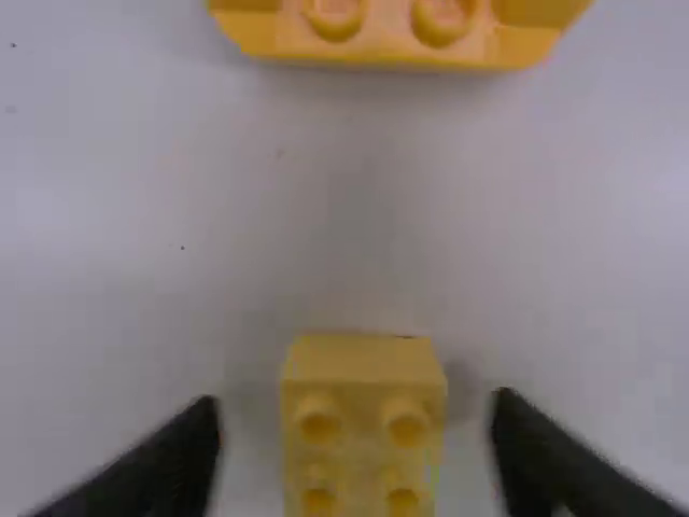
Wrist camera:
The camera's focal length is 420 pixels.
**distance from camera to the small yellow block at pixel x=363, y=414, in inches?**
3 in

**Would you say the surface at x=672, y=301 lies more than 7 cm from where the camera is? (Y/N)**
Y

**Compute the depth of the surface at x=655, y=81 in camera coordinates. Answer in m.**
0.08 m

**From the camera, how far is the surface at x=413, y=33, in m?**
0.06 m

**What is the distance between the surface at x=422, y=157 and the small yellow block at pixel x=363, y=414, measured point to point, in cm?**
5 cm

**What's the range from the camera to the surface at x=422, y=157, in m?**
0.09 m

